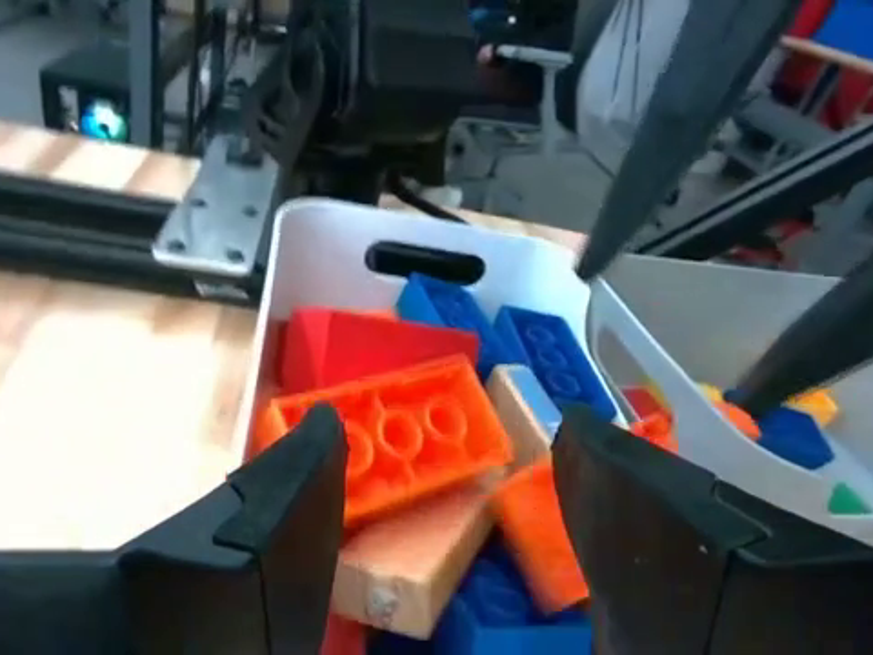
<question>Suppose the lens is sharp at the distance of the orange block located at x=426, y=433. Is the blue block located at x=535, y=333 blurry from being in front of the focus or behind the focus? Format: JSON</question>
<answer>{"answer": "behind the focus"}</answer>
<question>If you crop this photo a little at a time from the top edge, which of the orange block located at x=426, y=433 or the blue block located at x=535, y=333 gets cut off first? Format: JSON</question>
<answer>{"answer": "the blue block"}</answer>
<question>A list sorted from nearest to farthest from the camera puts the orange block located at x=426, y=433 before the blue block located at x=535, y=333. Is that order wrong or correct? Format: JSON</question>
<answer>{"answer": "correct"}</answer>
